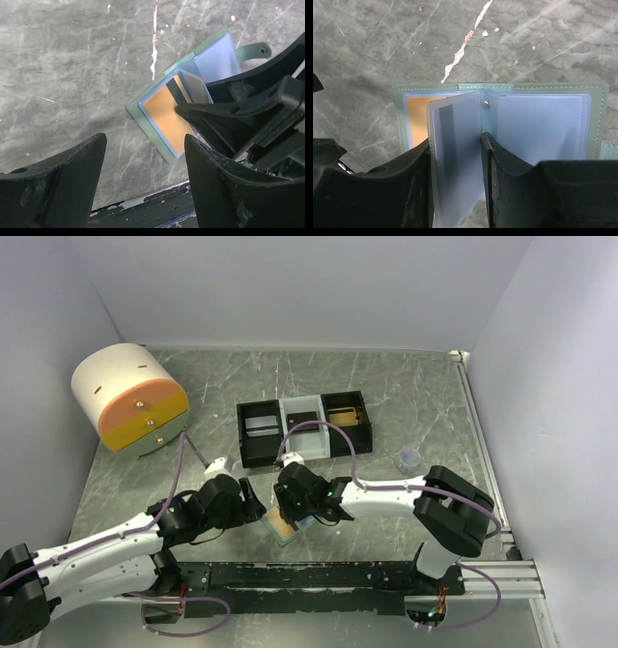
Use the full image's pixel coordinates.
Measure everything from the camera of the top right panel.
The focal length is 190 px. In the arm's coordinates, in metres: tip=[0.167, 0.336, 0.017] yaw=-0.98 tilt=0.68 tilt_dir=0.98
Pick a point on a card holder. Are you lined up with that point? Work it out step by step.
Card holder: pixel (541, 123)
Spot straight below the gripper: (465, 133)
Error right in the picture ~ 0.056 m
Error up in the picture ~ 0.015 m
Picture right, in the arm's axes = (cos(yaw), sin(yaw)) = (cos(-0.98), sin(-0.98)) = (0.557, -0.830)
Picture up, in the arm's axes = (-sin(yaw), cos(yaw)) = (0.830, 0.557)
Move = error right * picture right + error up * picture up = 0.056 * (0.557, -0.830) + 0.015 * (0.830, 0.557) = (0.044, -0.038) m
Goal = tip + move = (0.167, 0.336) + (0.044, -0.038) = (0.211, 0.298) m
Distance to move = sqrt(0.044**2 + (-0.038)**2) = 0.058 m
Lined up (within 0.02 m)? 0.058 >= 0.02, so no
